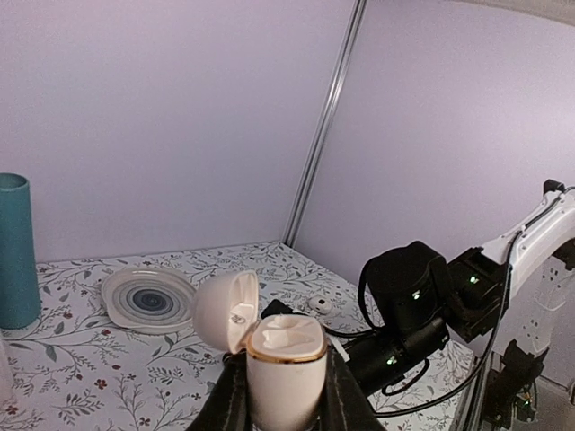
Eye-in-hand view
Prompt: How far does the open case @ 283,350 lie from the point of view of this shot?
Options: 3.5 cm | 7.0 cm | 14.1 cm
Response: 7.0 cm

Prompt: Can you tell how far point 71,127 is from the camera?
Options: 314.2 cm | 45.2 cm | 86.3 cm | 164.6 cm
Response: 45.2 cm

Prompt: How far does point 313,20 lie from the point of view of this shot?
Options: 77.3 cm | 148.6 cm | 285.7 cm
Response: 77.3 cm

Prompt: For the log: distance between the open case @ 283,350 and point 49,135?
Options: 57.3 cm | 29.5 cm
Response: 57.3 cm

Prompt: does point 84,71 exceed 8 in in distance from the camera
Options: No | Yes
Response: Yes

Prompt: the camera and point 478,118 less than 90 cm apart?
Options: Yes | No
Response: Yes

